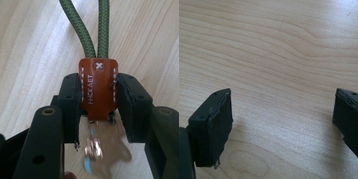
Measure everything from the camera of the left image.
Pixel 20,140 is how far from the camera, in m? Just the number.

0.071

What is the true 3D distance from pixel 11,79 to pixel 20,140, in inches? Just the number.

3.4

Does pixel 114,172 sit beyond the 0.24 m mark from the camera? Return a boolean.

False

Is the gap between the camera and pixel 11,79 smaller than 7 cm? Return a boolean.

False

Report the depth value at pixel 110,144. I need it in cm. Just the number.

14.3

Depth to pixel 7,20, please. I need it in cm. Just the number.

14.0

